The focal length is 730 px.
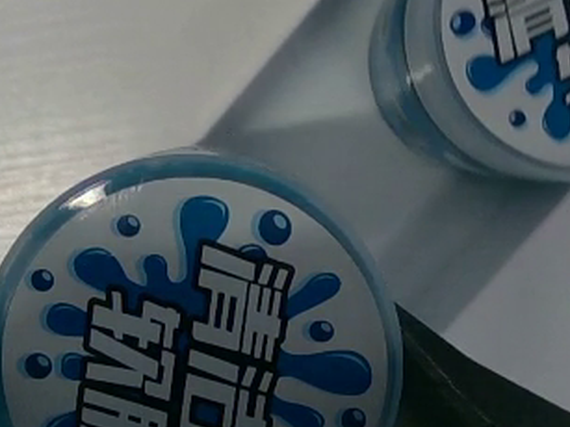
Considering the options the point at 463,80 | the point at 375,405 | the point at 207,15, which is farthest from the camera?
the point at 207,15

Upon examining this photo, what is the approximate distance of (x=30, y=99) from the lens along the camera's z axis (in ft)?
0.689

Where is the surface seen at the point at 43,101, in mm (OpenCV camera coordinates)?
(-71, -33, 210)

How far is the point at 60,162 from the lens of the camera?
21.2 centimetres

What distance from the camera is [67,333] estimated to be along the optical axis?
0.313 feet

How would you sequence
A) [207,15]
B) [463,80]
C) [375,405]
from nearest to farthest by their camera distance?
1. [375,405]
2. [463,80]
3. [207,15]

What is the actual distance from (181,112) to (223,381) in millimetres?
129

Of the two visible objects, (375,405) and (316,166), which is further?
(316,166)

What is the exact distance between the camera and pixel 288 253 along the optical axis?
0.097 m

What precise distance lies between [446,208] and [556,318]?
0.153ft

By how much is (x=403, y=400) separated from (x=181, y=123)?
0.455ft

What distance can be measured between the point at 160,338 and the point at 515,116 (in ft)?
0.280

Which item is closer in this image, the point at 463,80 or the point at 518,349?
the point at 463,80

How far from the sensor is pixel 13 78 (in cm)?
20.9

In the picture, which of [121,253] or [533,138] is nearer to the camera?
[121,253]

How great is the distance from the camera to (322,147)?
21.3 cm

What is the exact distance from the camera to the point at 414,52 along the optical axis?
0.154 meters

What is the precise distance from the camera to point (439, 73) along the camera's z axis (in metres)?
0.145

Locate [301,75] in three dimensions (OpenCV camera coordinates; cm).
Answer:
(0.4, -4.0, 21.1)

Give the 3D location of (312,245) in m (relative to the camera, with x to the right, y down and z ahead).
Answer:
(0.004, 0.004, 0.098)

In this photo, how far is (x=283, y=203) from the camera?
0.097 meters

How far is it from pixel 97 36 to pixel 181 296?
0.136 m
